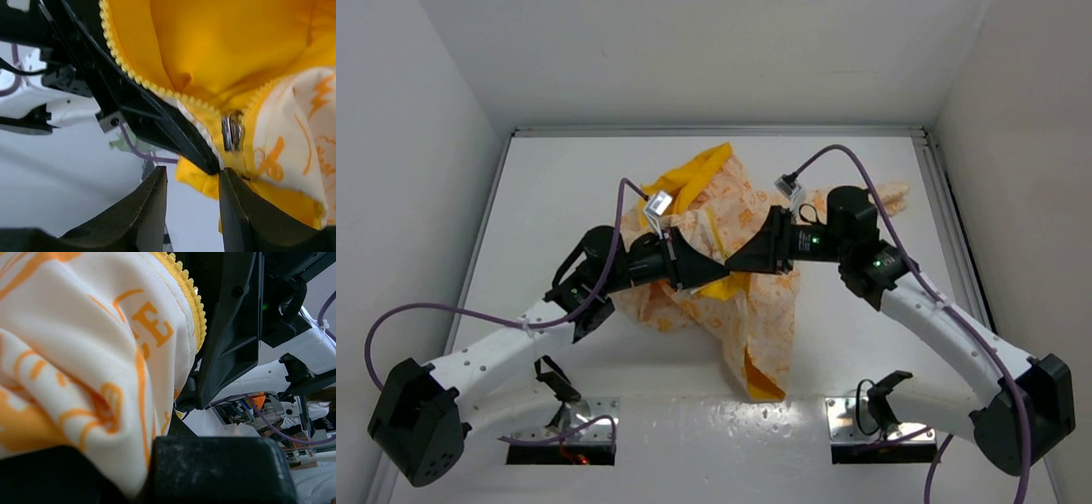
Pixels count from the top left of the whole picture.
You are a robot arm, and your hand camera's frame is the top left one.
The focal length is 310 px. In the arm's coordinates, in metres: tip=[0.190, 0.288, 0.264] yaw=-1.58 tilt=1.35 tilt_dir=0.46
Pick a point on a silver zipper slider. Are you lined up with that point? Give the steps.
Silver zipper slider: at (232, 131)
Spot straight below the gripper: (207, 171)
Offset right in the picture ≈ 0.019 m
Offset up in the picture ≈ 0.017 m
Picture right, in the arm's axes = (cos(yaw), sin(yaw)) = (cos(-1.58), sin(-1.58)) = (-0.009, -1.000)
Picture up, in the arm's axes = (-sin(yaw), cos(yaw)) = (1.000, -0.009)
Move = offset right · picture right + offset up · picture up = 0.019 · (-0.009, -1.000) + 0.017 · (1.000, -0.009) = (0.017, -0.019) m
Goal = tip + move = (0.190, 0.288) + (0.017, -0.019) = (0.207, 0.269) m
Distance to move = √(0.017² + (-0.019)²) = 0.025 m
Lined up (within 0.02 m)? 0.025 ≥ 0.02, so no
